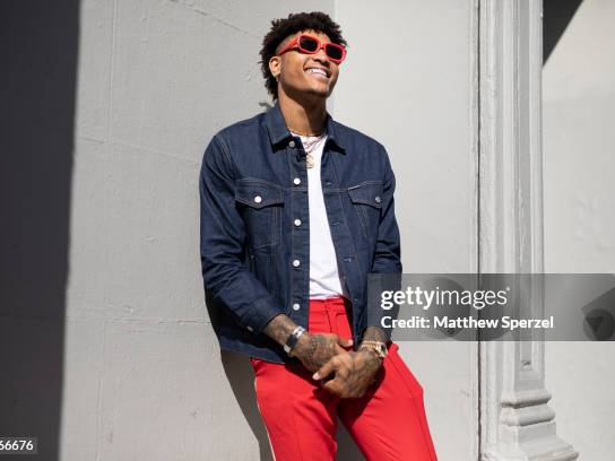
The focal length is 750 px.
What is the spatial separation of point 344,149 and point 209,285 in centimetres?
78

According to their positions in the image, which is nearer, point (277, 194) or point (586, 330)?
point (277, 194)

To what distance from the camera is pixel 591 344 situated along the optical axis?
5.13 meters

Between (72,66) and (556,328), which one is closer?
(72,66)

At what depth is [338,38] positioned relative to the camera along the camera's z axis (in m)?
3.14

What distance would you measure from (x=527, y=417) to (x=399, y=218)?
1209 millimetres

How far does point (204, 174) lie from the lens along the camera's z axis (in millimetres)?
2891

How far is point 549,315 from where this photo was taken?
5.24m

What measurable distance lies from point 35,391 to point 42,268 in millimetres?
405

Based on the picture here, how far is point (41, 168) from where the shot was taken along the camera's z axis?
2564 millimetres

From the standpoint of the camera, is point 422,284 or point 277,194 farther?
point 422,284

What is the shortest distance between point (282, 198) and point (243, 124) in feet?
1.26

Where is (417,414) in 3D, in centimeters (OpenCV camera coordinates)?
(39, 65, 267)

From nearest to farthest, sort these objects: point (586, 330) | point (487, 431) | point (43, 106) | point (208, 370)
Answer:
point (43, 106) < point (208, 370) < point (487, 431) < point (586, 330)

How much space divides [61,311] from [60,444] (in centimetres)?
44

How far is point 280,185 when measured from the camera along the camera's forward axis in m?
2.83

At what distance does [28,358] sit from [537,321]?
9.13ft

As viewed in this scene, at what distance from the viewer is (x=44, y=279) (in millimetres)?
2533

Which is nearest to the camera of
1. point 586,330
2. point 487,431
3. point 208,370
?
point 208,370

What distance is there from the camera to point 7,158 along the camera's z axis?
2.47 metres

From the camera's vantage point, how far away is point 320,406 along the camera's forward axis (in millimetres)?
2582

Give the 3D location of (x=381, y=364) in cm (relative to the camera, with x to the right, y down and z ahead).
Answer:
(26, 47, 267)

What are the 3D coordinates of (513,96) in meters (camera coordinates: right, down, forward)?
(1.11, -0.72, 4.06)
